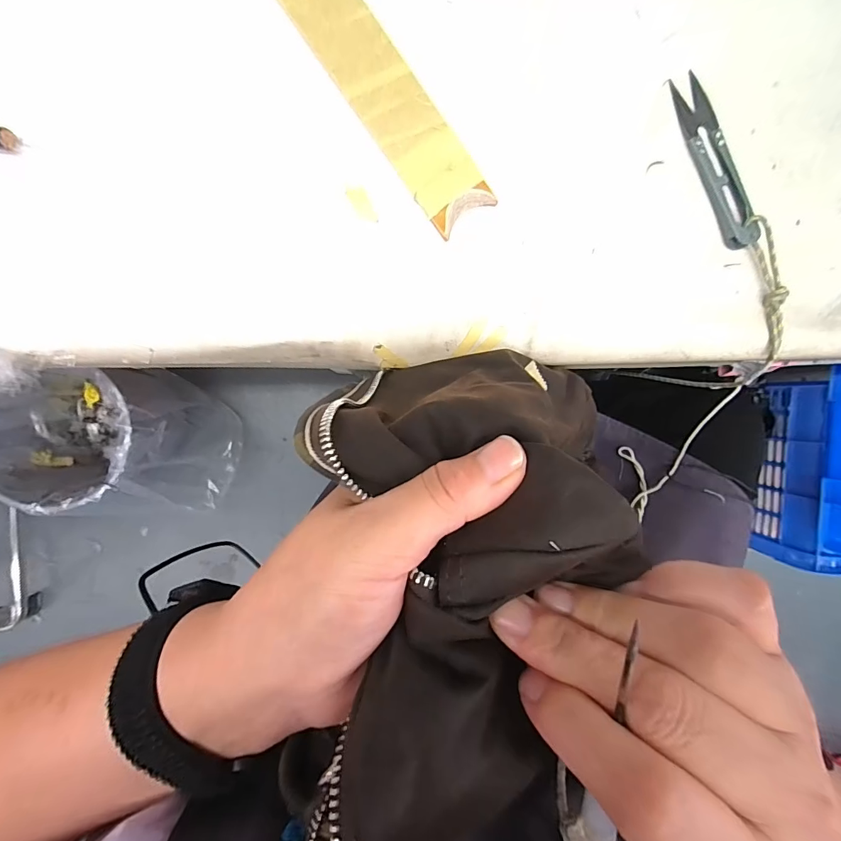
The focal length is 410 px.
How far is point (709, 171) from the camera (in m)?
0.24
